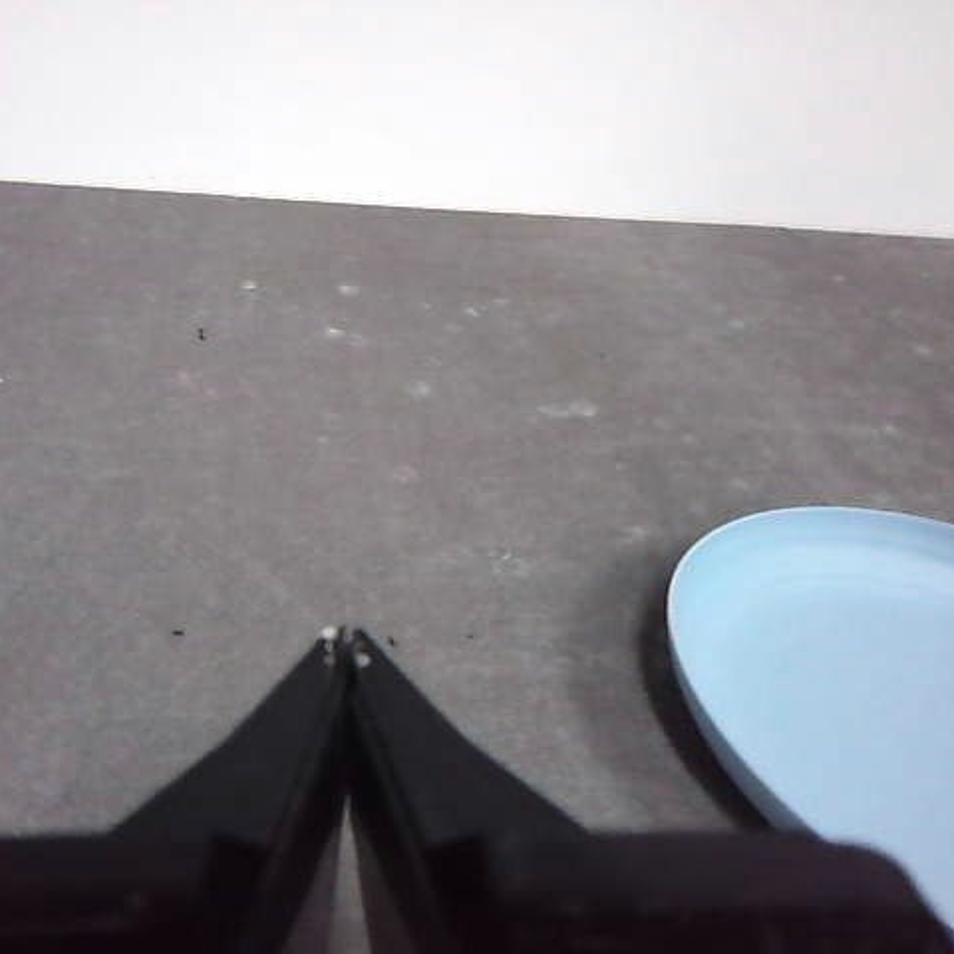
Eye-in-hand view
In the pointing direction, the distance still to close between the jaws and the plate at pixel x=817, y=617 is 18 centimeters.
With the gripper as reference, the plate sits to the right.
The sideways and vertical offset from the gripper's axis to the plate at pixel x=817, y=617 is 17 centimeters right and 9 centimeters down.
